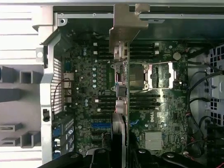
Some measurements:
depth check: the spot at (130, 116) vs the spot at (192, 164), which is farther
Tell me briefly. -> The spot at (130, 116) is more distant.
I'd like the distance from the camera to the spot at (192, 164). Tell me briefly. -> 88 mm.
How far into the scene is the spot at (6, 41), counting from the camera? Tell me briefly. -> About 416 mm from the camera.
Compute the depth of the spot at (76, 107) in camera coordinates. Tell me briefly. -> I'd estimate 395 mm.
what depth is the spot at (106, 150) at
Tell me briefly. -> It's 107 mm away.
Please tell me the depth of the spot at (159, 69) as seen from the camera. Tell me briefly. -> 399 mm, roughly.
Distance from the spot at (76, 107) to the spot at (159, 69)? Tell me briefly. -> The distance is about 224 mm.
